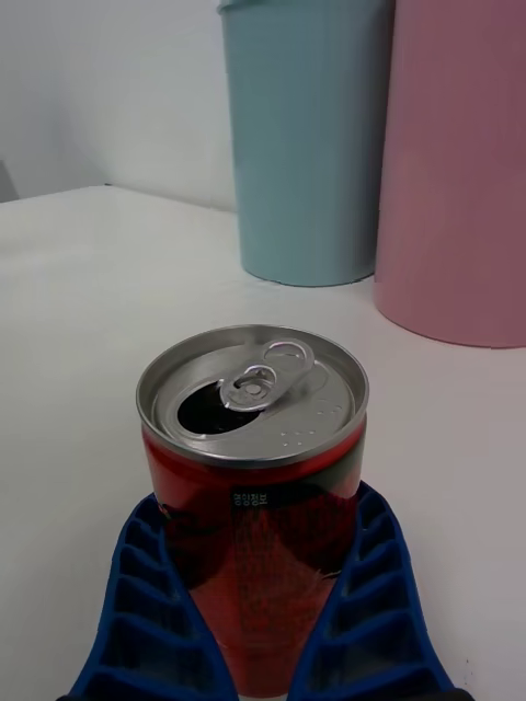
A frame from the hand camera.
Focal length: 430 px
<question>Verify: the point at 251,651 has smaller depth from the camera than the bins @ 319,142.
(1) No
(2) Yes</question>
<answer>(2)</answer>
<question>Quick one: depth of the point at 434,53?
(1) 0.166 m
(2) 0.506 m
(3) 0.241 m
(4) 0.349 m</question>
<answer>(3)</answer>
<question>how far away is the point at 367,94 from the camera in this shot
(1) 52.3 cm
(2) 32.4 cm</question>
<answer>(2)</answer>
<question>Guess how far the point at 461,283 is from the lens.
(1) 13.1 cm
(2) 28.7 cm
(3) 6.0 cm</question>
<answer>(2)</answer>
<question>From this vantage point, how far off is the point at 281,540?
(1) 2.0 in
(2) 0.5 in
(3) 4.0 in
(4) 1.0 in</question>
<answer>(3)</answer>
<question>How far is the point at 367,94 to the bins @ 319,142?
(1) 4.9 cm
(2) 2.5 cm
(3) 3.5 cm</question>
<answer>(1)</answer>
